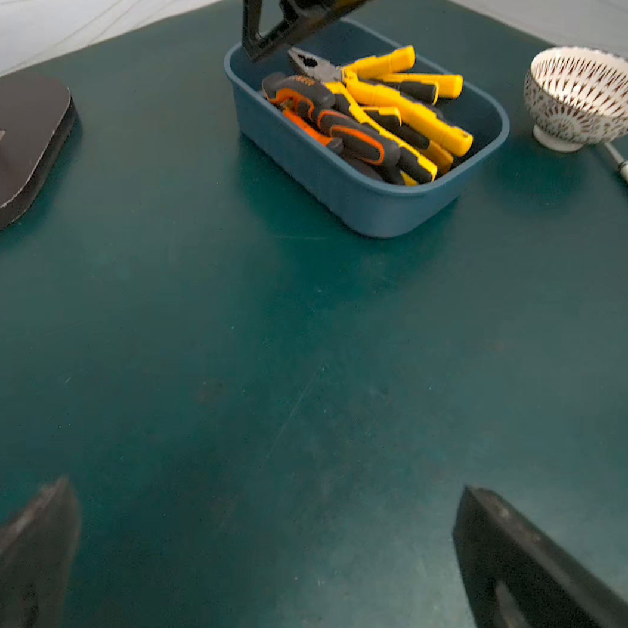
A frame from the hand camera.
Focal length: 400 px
Is it a move to the right to line the TCP up with the blue plastic box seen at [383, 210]?
Yes.
how far forward along the gripper's pointing direction is the blue plastic box relative to the finger tips
Answer in a sentence.
Along where the gripper points, the separation between its tips and the blue plastic box is 23.8 centimetres.
